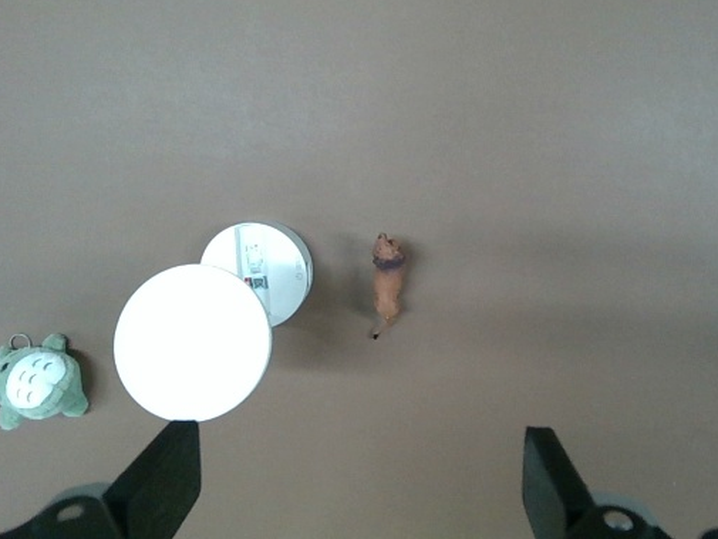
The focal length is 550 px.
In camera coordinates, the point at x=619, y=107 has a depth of 570 mm.
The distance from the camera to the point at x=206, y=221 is 634 mm.
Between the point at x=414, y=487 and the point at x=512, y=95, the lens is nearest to the point at x=512, y=95.
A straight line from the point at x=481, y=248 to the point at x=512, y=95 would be 169 mm long.
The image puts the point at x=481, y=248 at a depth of 612 mm.
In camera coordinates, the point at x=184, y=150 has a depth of 621 mm.
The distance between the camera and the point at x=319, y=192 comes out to 617 mm.
